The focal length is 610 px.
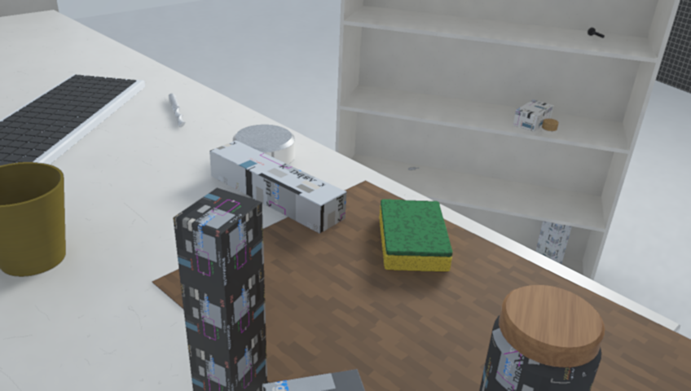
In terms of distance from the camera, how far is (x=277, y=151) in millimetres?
814

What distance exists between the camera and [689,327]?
1.924 meters

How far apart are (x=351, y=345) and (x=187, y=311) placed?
7.19 inches

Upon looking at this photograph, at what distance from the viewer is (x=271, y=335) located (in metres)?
0.555

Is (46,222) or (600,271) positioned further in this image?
(600,271)

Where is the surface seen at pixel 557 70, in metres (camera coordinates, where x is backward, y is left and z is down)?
(-1.905, -0.658, -0.388)

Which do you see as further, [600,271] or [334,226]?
[600,271]

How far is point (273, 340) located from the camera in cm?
55.0

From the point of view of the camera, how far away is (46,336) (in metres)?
0.544

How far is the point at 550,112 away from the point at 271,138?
129.1 cm

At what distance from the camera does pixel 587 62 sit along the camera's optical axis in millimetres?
1868

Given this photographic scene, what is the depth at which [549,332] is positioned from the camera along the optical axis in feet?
1.139

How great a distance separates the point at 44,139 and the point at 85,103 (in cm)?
13.5

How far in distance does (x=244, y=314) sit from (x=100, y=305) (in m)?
0.233

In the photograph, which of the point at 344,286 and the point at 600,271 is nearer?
the point at 344,286

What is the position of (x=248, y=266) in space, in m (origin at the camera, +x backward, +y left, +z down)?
(-0.405, 0.064, 0.047)

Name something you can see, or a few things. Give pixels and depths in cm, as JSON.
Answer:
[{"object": "keyboard", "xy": [62, 117], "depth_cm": 90.9}, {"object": "jar", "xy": [543, 342], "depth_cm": 34.0}, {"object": "cup", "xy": [32, 220], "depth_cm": 57.9}]

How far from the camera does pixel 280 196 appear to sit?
0.723 m
